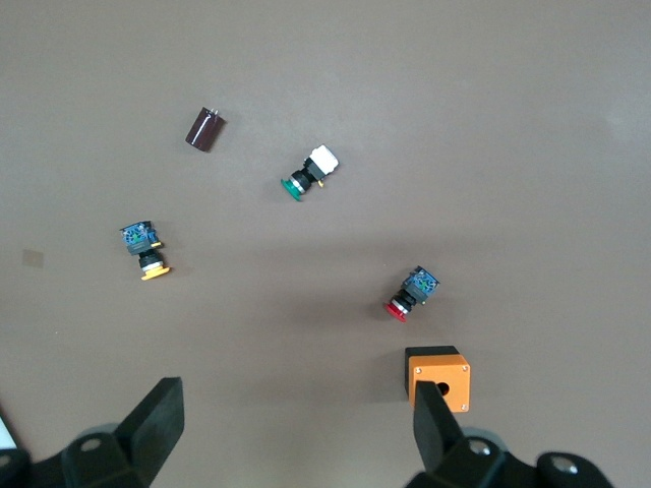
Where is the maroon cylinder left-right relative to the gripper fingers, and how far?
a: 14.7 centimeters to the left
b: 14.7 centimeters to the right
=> a
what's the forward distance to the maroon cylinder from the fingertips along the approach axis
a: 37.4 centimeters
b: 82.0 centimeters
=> a
